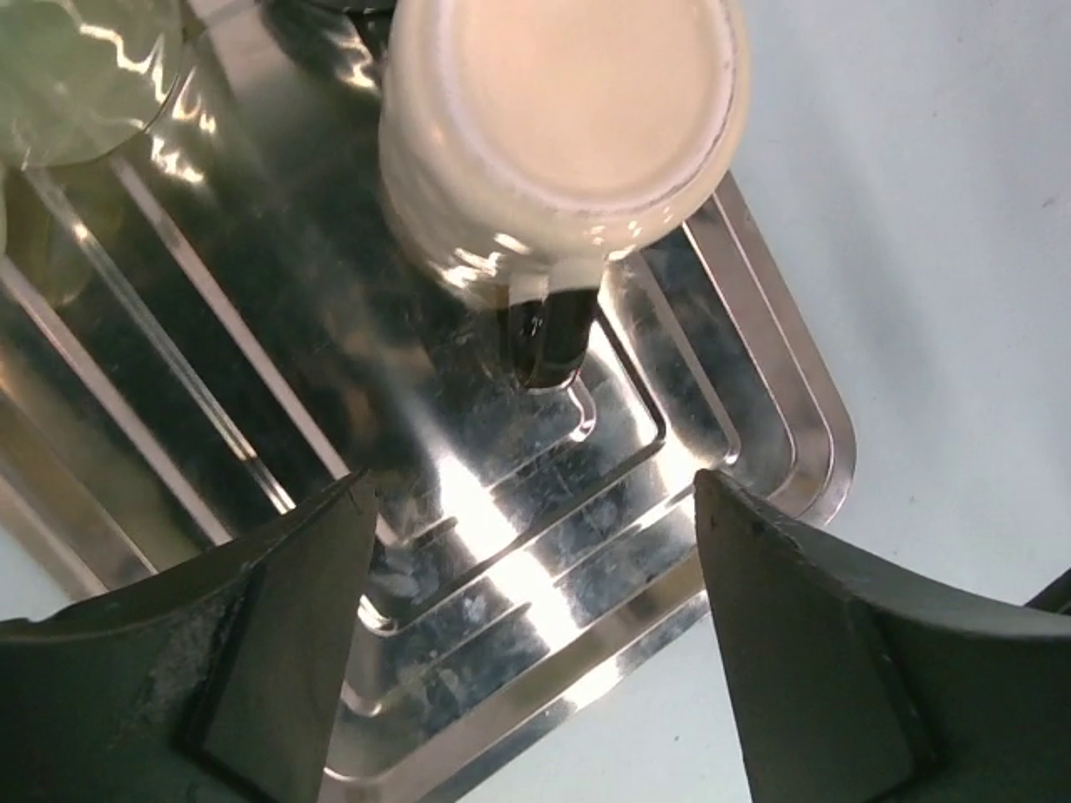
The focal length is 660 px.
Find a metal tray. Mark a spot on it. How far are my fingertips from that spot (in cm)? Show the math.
Where the fingertips would meet: pixel (533, 484), depth ≈ 14.9 cm
Metal tray: pixel (225, 342), depth ≈ 21.0 cm
Forward = object depth - fingertip depth = 21.0 - 14.9 = 6.1 cm
Right of the fingertips ≈ -10.0 cm
Down from the fingertips ≈ -3.9 cm
Total distance = √(forward² + right² + down²) = √(6.1² + (-10.0)² + (-3.9)²) = 12.3 cm
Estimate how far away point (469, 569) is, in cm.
24.0
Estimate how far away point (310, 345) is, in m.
0.217
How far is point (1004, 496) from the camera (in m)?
0.298
